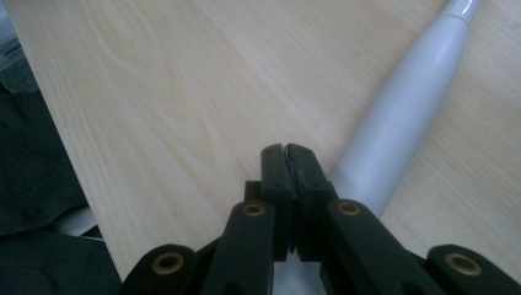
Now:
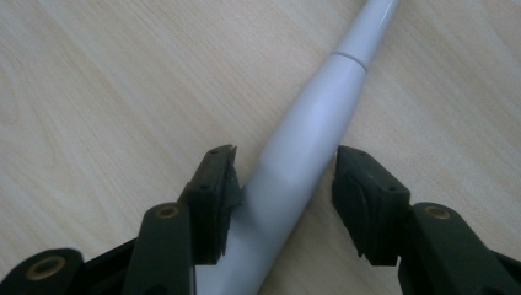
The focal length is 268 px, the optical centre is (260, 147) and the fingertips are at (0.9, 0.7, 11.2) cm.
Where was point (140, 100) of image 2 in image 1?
[255, 54]
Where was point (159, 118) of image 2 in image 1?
[269, 68]
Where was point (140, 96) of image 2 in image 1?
[255, 52]
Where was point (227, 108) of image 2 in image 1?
[330, 64]
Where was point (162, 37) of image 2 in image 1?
[278, 14]
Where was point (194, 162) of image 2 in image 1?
[298, 103]
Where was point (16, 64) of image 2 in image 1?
[157, 27]
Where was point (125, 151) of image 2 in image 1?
[237, 91]
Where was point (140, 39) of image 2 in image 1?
[260, 15]
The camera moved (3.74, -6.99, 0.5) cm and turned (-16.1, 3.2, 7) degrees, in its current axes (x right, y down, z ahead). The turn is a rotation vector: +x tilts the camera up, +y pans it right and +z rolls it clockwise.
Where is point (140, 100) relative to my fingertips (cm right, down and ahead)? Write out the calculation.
In image 1: (255, 54)
Lens distortion: small
Without the rotation = (255, 54) rotated by (16.1, -3.2, -7) degrees = (220, -40)
Disparity in y = -40 - 100 = -140 px
Pixels from centre = -40 - 147 = -187 px
Depth = (focal length * move down - pixels from centre * move ahead) / disparity = (268 * (-6.99) - (-187) * 0.5) / (-140) = (-1873.32 - (-93.5)) / (-140) = -1779.82 / (-140) = 12.7 cm
Right of the camera = (x - centre x) * depth / focal length = (140 - 260) * 12.7 / 268 = -5.7 cm
Down from the camera = (y - centre y) * depth / focal length = (100 - 147) * 12.7 / 268 = -2.2 cm
Offset = (right, down, depth) - fingertips = (-5.7, -2.2, 12.7) - (0.9, 0.7, 11.2) = (-6.6, -2.9, 1.5) cm
Between the fingers? no
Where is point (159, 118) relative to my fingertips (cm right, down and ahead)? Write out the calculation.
In image 1: (269, 68)
Lens distortion: small
Without the rotation = (269, 68) rotated by (16.1, -3.2, -7) degrees = (238, -23)
Disparity in y = -23 - 118 = -141 px
Pixels from centre = -23 - 147 = -170 px
Depth = (focal length * move down - pixels from centre * move ahead) / disparity = (268 * (-6.99) - (-170) * 0.5) / (-141) = (-1873.32 - (-85)) / (-141) = -1788.32 / (-141) = 12.7 cm
Right of the camera = (x - centre x) * depth / focal length = (159 - 260) * 12.7 / 268 = -4.8 cm
Down from the camera = (y - centre y) * depth / focal length = (118 - 147) * 12.7 / 268 = -1.4 cm
Offset = (right, down, depth) - fingertips = (-4.8, -1.4, 12.7) - (0.9, 0.7, 11.2) = (-5.7, -2.1, 1.5) cm
Between the fingers? no
